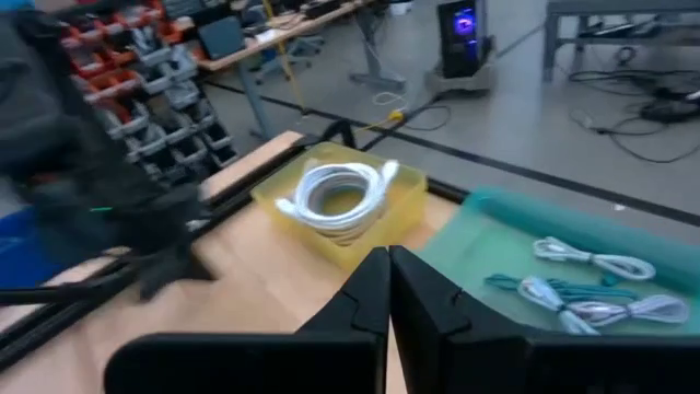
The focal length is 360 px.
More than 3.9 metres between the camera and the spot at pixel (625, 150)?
nope
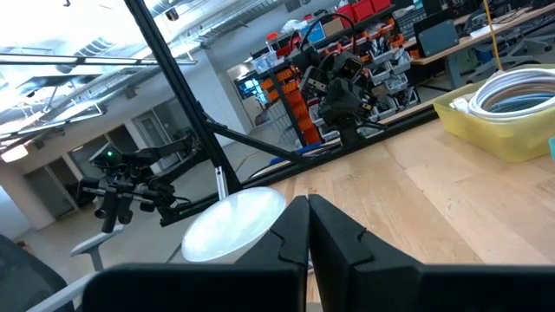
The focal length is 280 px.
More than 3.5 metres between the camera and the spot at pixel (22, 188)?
yep
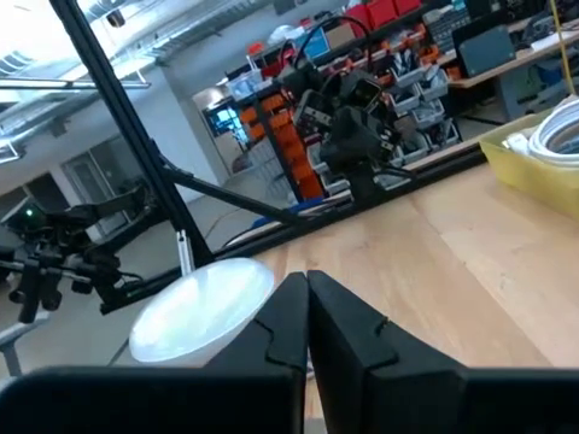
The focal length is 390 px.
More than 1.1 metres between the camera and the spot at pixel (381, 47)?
yep
